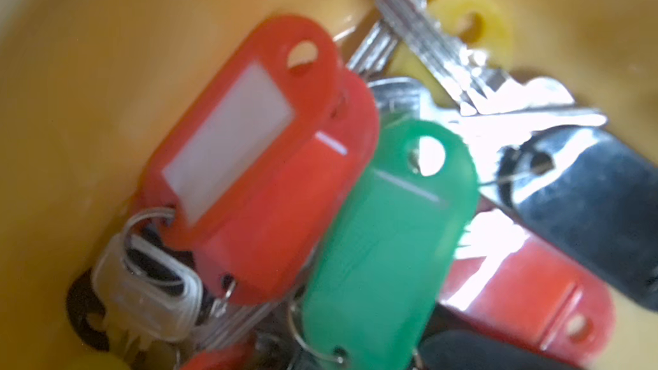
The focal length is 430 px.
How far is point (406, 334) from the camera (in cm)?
8.1
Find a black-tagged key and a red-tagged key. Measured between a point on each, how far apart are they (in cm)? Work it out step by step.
Black-tagged key: at (584, 190), depth ≈ 8.4 cm
Red-tagged key: at (265, 104), depth ≈ 7.9 cm
Difference in the image plane ≈ 6.5 cm
Depth difference = 8.4 - 7.9 = 0.5 cm
Total distance = √(difference in the image plane² + depth difference²) = √(6.5² + 0.5²) = 6.5 cm
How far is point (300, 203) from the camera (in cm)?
8.0
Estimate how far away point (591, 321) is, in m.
0.089
